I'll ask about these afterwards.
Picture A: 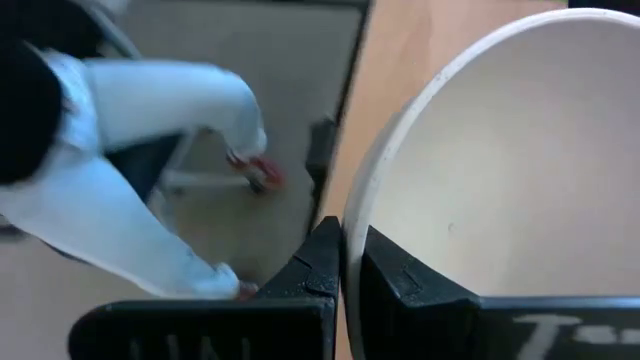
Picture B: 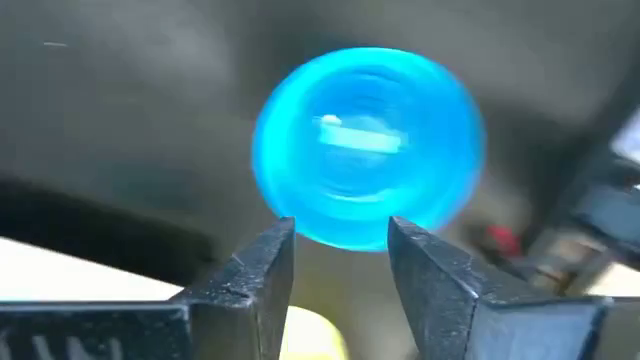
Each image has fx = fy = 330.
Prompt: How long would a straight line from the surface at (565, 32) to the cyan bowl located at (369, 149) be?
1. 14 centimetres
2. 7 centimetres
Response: 1

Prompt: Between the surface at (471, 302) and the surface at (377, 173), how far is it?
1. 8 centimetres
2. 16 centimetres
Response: 2

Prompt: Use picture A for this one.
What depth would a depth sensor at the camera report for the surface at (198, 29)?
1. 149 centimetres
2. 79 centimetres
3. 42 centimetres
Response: 1

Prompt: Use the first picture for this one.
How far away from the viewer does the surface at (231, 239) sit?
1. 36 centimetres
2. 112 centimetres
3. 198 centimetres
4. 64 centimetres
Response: 2

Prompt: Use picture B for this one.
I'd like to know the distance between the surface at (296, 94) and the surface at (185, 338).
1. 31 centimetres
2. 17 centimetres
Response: 2

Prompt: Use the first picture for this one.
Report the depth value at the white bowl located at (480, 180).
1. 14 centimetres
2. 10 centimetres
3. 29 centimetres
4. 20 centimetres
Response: 1

